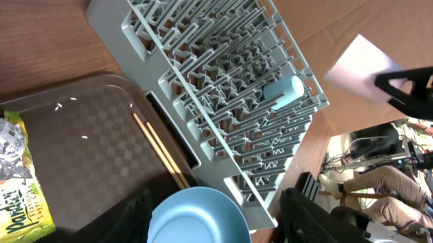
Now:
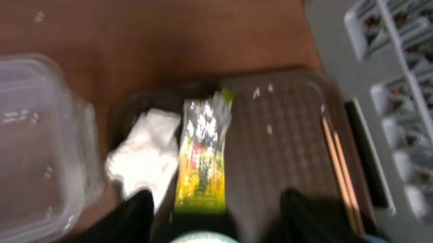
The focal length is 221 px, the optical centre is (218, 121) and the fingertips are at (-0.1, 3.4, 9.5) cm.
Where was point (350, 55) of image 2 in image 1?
[136, 58]
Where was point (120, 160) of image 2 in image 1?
out of view
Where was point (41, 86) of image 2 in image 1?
out of view
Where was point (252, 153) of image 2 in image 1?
[72, 164]
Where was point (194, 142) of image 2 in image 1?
out of view
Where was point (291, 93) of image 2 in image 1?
[96, 98]
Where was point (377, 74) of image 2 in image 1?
[158, 70]
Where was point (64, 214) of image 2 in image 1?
out of view
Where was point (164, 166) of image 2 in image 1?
out of view
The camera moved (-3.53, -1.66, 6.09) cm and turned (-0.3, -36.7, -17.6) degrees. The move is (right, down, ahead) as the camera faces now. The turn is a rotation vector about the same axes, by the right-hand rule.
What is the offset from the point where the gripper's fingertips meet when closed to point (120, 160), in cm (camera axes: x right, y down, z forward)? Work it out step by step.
Match in image 1: out of view, so can't triangulate
Depth ~ 21.9 cm
Right of the camera = (x - centre x) * depth / focal length = (120 - 218) * 21.9 / 221 = -9.7 cm
Down from the camera = (y - centre y) * depth / focal length = (160 - 121) * 21.9 / 221 = 3.9 cm
From the fingertips = (right, down, depth) - fingertips = (-9.7, 3.9, 21.9) - (-0.1, 3.4, 9.5) = (-9.6, 0.5, 12.4) cm
Between the fingers? no
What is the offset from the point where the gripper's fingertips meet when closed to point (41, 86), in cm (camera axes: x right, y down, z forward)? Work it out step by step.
Match in image 1: out of view, so can't triangulate
Depth ~ 16.6 cm
Right of the camera ~ -13.5 cm
Down from the camera ~ -2.7 cm
From the fingertips = (right, down, depth) - fingertips = (-13.5, -2.7, 16.6) - (-0.1, 3.4, 9.5) = (-13.4, -6.1, 7.1) cm
Between the fingers? no
